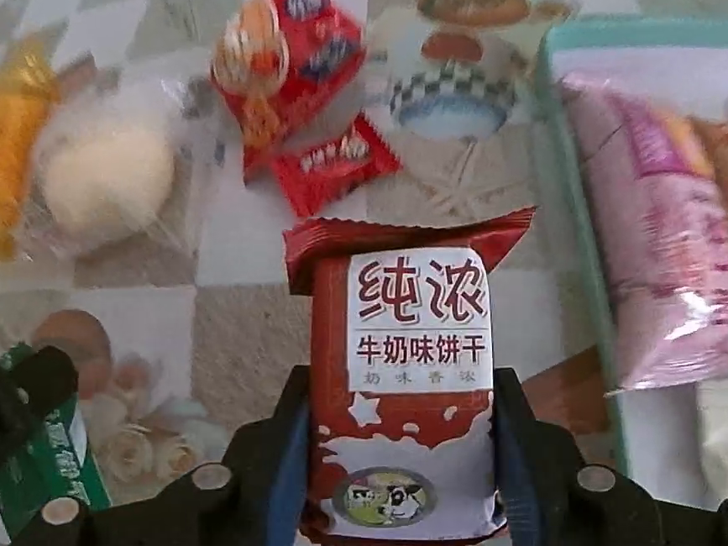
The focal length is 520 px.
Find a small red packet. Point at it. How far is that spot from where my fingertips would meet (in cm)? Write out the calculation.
Where the fingertips would meet: at (401, 386), depth ≈ 12.9 cm
Small red packet: at (334, 161), depth ≈ 18.6 cm
Ahead = object depth - fingertip depth = 18.6 - 12.9 = 5.7 cm
Right of the fingertips ≈ -2.4 cm
Down from the fingertips ≈ -6.7 cm
Distance = sqrt(ahead^2 + right^2 + down^2) = sqrt(5.7^2 + (-2.4)^2 + (-6.7)^2) = 9.1 cm
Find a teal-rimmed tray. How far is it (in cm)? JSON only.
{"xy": [573, 123], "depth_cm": 16.0}
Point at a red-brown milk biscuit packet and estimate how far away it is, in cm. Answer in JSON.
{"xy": [401, 317], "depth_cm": 10.4}
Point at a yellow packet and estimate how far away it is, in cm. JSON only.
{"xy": [2, 149], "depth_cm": 17.2}
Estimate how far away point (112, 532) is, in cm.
6.6
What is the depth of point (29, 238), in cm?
17.4
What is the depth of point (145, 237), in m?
0.199
